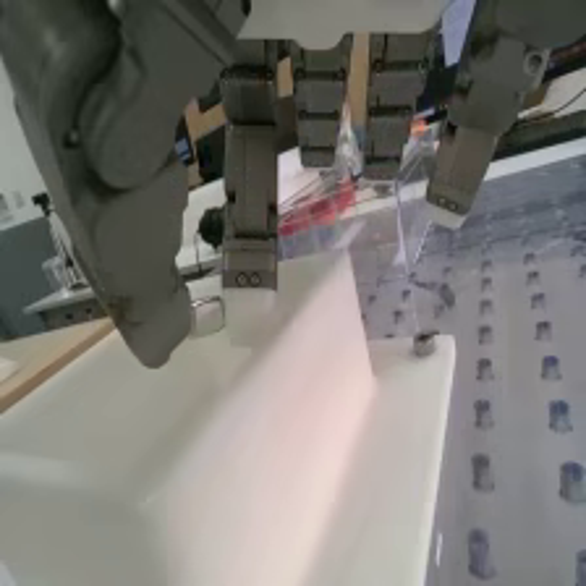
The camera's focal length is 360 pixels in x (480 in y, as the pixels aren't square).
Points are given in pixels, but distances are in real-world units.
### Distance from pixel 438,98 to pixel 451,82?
That's roughly 0.042 m.

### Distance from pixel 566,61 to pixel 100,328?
That's roughly 1.063 m.

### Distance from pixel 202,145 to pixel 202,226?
That's roughly 0.471 m.

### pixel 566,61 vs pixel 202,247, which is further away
Pixel 202,247 is farther.

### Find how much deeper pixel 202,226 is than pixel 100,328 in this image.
It's 0.412 m farther away.

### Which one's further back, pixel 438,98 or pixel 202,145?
That's pixel 202,145.

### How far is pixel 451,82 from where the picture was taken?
Roughly 0.950 m.

